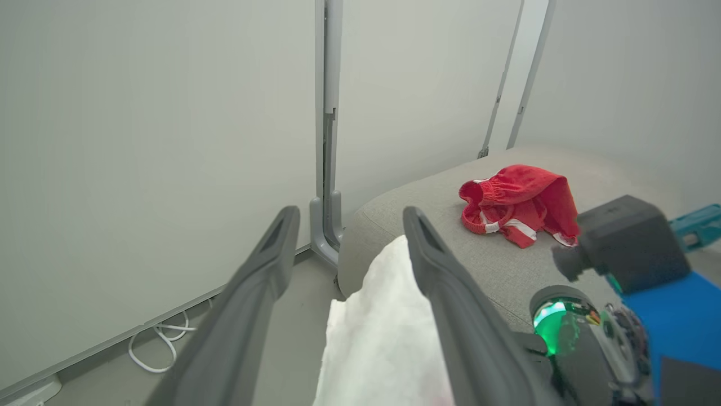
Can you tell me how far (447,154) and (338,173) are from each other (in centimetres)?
67.0

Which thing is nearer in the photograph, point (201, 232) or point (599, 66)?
point (201, 232)

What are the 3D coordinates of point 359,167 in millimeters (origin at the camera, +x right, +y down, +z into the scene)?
(-3, -91, 925)

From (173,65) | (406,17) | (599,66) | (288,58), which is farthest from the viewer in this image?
(599,66)

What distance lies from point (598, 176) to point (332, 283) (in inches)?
33.20

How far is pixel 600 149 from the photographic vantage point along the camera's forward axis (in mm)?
1185

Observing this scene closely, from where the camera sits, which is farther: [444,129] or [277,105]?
[444,129]

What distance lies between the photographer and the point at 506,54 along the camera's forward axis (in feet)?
4.34

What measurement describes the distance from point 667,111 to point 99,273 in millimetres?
1812

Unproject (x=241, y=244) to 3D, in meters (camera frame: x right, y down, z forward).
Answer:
(-0.311, 0.130, 0.716)

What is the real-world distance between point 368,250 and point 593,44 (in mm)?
1313

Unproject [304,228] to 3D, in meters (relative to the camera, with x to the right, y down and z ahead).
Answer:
(-0.170, 0.102, 0.832)

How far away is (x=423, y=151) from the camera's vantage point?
1161mm

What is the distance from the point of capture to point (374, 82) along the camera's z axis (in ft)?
2.70

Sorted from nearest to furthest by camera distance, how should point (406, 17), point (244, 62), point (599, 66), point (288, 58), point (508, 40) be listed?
point (244, 62), point (288, 58), point (406, 17), point (599, 66), point (508, 40)

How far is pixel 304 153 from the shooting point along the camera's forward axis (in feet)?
2.46

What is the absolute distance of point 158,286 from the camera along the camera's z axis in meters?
0.60

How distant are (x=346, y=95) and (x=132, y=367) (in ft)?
2.75

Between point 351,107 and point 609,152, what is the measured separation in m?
1.18

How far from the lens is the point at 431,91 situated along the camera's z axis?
1034 millimetres

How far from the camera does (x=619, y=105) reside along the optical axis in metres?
1.09

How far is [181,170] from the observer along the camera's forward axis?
0.55 meters

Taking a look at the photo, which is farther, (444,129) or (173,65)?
(444,129)
